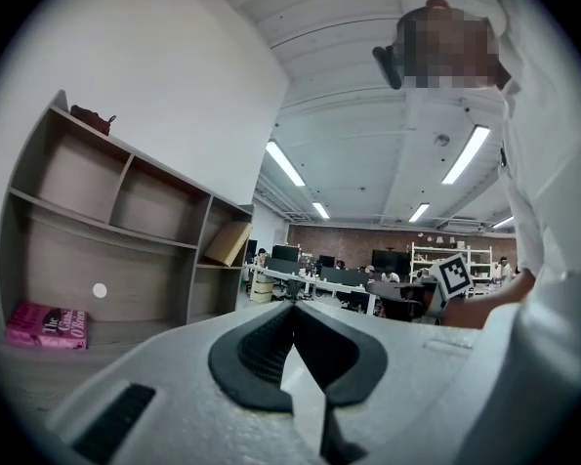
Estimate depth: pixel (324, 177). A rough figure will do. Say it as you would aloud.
three hundred nine centimetres
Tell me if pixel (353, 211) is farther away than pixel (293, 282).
yes
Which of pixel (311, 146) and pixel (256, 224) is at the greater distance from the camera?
pixel (256, 224)
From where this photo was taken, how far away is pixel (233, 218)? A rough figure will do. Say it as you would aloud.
eighty centimetres
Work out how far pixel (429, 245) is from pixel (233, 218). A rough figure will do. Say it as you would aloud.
six hundred fifteen centimetres
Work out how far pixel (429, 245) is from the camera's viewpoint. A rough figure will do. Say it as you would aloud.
four hundred three centimetres
